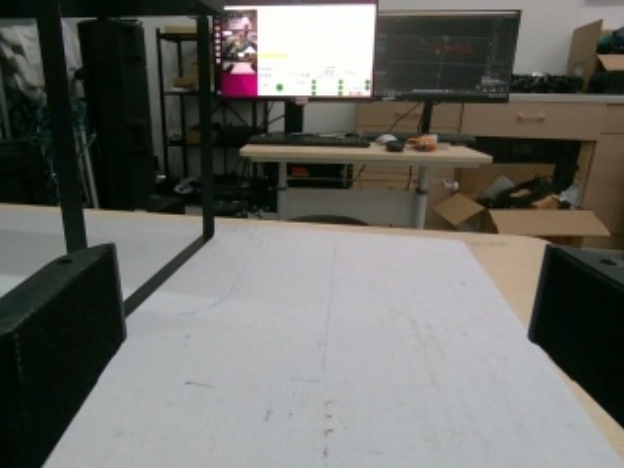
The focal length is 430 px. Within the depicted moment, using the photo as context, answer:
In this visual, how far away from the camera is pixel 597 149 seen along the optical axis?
7.518 ft

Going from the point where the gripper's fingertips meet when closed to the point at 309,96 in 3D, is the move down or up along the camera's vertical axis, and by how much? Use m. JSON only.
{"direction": "up", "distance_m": 0.527}

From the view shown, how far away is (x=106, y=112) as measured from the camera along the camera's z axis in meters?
2.270

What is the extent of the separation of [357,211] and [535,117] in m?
1.201

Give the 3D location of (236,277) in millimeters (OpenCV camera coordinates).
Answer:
(-58, 34, 325)

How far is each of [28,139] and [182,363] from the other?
2.245m

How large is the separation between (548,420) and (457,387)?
0.040 meters

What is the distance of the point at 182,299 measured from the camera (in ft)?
0.946

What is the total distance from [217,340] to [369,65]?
4.953 feet

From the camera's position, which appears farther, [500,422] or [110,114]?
[110,114]

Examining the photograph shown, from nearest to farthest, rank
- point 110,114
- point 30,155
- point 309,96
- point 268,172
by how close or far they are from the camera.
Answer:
point 309,96, point 30,155, point 110,114, point 268,172

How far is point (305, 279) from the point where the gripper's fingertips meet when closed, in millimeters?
217

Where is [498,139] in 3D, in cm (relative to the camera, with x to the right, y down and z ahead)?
(101.1, -51.7, 237.1)

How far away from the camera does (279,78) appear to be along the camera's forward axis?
1595 millimetres

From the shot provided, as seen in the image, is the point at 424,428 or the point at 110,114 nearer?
the point at 424,428

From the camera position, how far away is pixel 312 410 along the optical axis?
193 mm

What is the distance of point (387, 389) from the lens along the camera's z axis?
0.210 meters

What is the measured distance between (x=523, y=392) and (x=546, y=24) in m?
3.001

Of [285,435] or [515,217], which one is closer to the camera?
[285,435]

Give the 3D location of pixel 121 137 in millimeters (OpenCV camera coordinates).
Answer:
(-1066, -541, 2304)

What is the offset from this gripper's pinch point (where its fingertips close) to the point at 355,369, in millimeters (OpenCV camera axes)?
(21, 64, 110)

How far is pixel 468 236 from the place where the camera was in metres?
0.498

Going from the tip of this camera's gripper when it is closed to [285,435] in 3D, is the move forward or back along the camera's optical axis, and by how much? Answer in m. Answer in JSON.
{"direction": "forward", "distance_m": 0.064}

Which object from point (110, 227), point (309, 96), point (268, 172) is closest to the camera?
point (110, 227)

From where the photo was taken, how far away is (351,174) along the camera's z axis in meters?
2.161

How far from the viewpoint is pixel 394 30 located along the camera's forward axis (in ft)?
5.180

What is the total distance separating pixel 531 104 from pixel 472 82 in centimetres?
87.5
